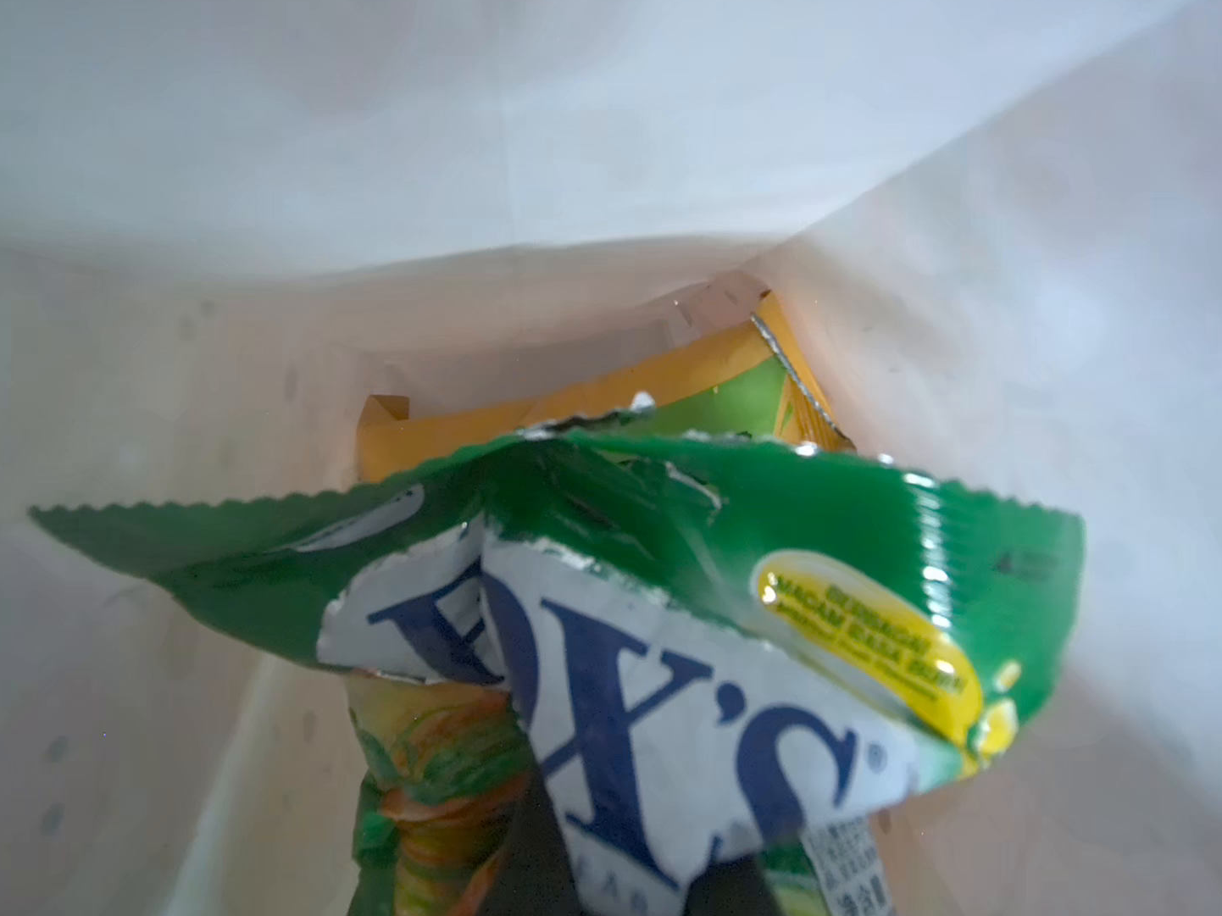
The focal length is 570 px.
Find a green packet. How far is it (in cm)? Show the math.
Location: (769, 631)
Edges: (182, 603), (1015, 734)
Size in the image = √((1015 - 182)² + (734 - 603)²) = 843 px
Real size ≈ 10.9 cm
Distance = focal length · real size / size in the image = 570 · 10.9 / 843 = 7.4 cm
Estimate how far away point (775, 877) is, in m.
0.065
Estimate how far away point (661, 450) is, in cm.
6.9
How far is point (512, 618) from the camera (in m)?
0.066
